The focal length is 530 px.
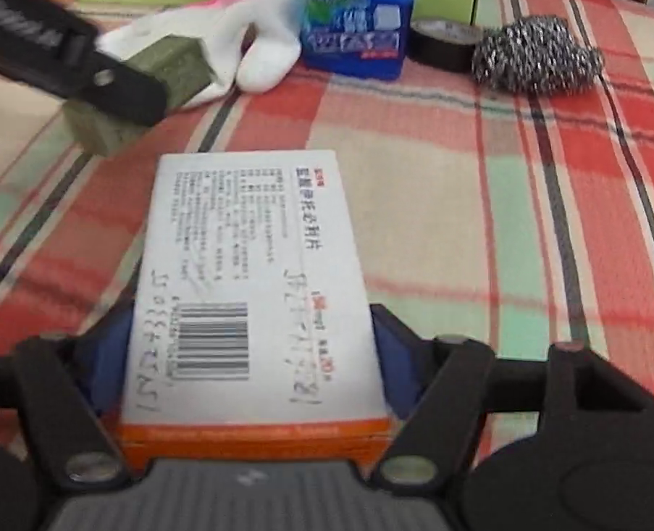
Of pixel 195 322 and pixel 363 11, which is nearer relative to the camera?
pixel 195 322

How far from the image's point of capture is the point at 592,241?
0.662 ft

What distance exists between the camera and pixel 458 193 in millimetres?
216

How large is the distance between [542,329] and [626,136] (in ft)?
0.483

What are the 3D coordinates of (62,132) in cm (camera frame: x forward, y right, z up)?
(22.5, -12.3, 6.0)

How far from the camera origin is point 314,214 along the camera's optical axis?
5.96 inches

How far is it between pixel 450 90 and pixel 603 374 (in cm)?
21.5

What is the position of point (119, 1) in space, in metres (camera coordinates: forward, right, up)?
(0.319, -0.141, 0.180)

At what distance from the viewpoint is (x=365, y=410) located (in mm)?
114

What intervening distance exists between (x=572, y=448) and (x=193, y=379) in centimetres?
8.0

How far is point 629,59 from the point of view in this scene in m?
0.303

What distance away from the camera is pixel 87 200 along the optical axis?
0.198 meters

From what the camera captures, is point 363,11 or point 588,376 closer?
point 588,376

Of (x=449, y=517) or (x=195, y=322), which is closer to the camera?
(x=449, y=517)

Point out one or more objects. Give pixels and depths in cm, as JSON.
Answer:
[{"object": "black tape roll", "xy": [447, 43], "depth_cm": 27.0}]

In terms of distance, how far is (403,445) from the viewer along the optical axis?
2.69 inches

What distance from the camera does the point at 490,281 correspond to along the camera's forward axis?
0.187 metres

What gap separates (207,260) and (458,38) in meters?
0.212
